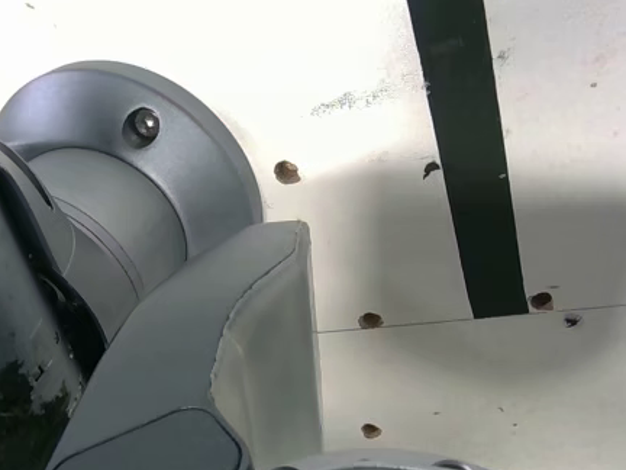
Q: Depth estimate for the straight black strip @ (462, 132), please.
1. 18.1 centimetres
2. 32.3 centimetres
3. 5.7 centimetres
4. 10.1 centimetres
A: 1.
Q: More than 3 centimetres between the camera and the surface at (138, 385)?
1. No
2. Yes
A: 2.
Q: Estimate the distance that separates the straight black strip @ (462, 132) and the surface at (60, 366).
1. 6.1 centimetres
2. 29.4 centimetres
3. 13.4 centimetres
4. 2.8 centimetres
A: 3.
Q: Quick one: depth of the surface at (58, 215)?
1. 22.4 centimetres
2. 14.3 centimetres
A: 2.
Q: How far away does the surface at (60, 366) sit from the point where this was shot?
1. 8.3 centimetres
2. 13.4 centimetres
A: 2.
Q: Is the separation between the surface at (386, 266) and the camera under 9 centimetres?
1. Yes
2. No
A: 2.
